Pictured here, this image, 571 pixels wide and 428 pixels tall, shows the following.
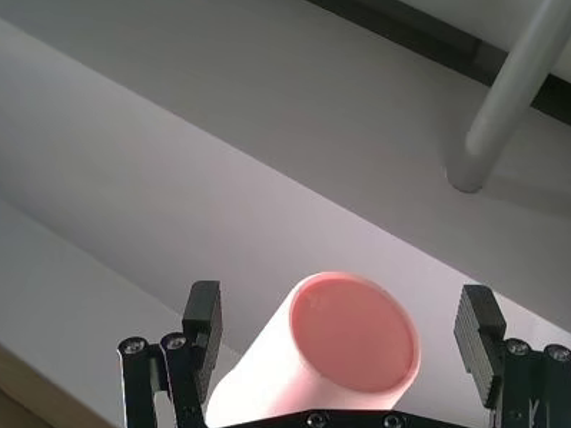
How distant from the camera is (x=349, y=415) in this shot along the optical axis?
0.386 feet

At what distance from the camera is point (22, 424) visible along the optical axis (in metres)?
1.072

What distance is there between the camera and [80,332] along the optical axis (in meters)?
1.109

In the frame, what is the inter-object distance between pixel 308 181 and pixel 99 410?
633mm

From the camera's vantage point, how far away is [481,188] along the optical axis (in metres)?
0.738

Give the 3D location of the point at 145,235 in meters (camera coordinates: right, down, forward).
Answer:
(-0.249, 0.039, 1.010)

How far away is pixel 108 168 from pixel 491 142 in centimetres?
59.6

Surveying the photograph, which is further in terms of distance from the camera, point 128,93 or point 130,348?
point 128,93

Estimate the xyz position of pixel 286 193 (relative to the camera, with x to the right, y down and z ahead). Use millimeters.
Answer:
(2, -25, 722)

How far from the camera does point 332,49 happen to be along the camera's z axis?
35.67 inches

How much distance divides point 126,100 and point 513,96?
500 millimetres

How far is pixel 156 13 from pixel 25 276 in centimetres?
62.0

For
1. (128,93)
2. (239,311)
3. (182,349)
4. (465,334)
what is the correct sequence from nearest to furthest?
1. (182,349)
2. (465,334)
3. (128,93)
4. (239,311)

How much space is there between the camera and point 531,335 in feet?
2.103

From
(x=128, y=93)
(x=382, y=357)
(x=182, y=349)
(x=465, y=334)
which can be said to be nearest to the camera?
(x=182, y=349)

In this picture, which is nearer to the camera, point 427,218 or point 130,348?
point 130,348

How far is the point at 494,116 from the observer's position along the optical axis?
64.8cm

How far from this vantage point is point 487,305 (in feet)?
0.538

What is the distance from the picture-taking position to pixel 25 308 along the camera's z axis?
113.0 cm

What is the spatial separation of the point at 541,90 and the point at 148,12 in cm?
63.0

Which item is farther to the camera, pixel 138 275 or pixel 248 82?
pixel 138 275

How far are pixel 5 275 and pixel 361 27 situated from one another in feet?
2.820

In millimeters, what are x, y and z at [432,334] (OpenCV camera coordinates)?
(197, 161, 743)
